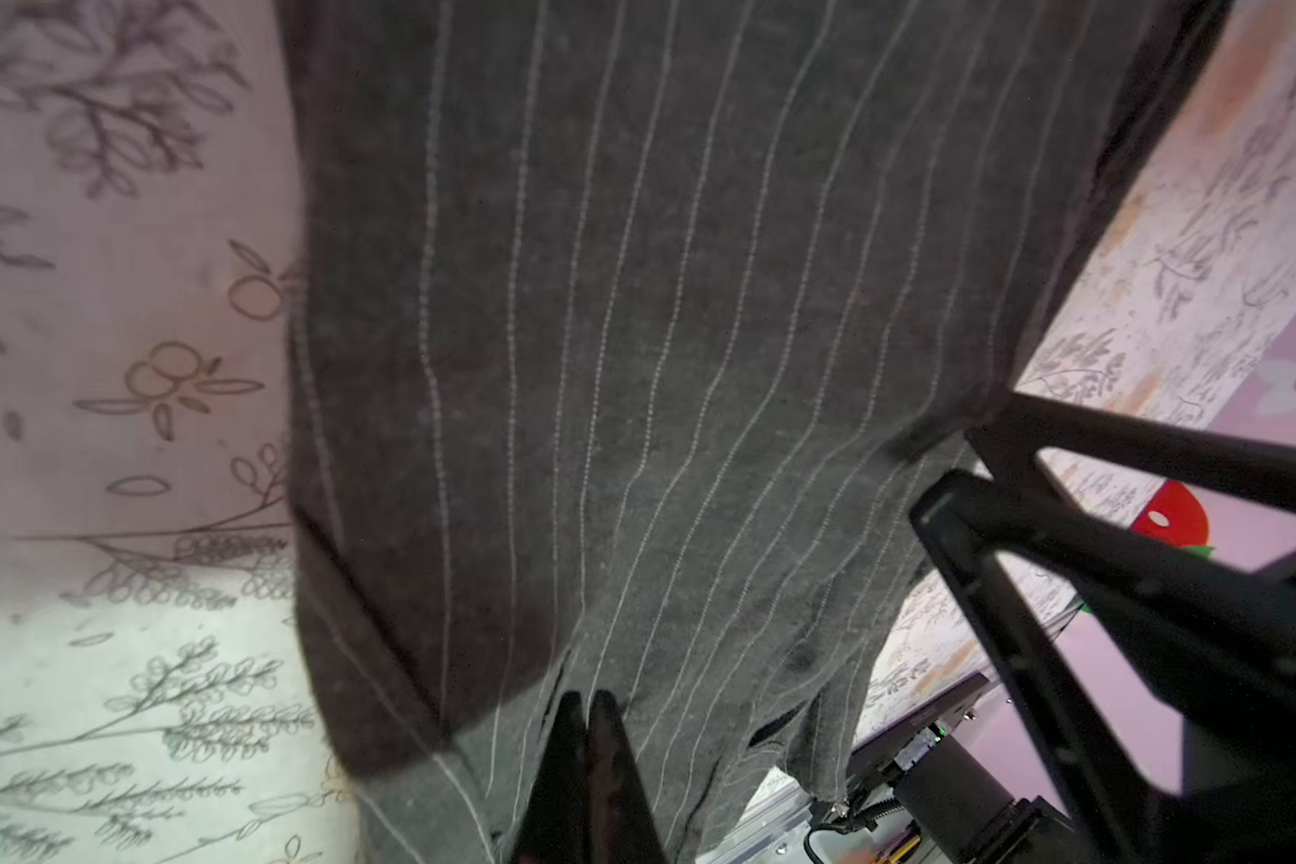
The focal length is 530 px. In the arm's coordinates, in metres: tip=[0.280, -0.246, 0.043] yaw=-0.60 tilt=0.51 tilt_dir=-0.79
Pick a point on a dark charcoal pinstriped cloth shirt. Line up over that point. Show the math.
Dark charcoal pinstriped cloth shirt: at (717, 179)
Where the gripper would land: (513, 585)
Offset right in the image ≈ 0.025 m
Offset up in the image ≈ 0.081 m
Image right, in the arm's axes = (cos(yaw), sin(yaw)) = (cos(-0.60), sin(-0.60)) = (0.825, -0.565)
Image up, in the arm's axes = (-sin(yaw), cos(yaw)) = (0.565, 0.825)
Move = offset right × image right + offset up × image up = 0.025 × (0.825, -0.565) + 0.081 × (0.565, 0.825) = (0.066, 0.053) m
New position = tip + move = (0.280, -0.246) + (0.066, 0.053) = (0.346, -0.193) m
Distance to move = √(0.066² + 0.053²) = 0.085 m
Lined up to begin with (within 0.02 m)? 0.085 ≥ 0.02, so no
